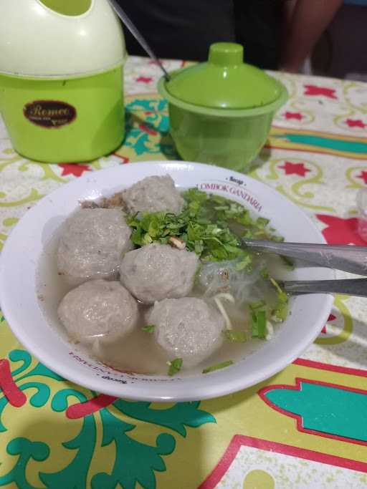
Prompt: Along the viewing direction, how far away is the green plastic body at pixel (220, 131)?
A. 21 cm B. 42 cm C. 10 cm D. 5 cm
Response: B

Prompt: What margin of depth does the green jar lid at pixel (224, 81) have over the spot at (68, 250)?
A. 9 cm B. 6 cm C. 15 cm
Response: B

Prompt: What's the depth of the beef meatball at pixel (98, 311) in this frame?
A. 59 cm B. 32 cm
Response: B

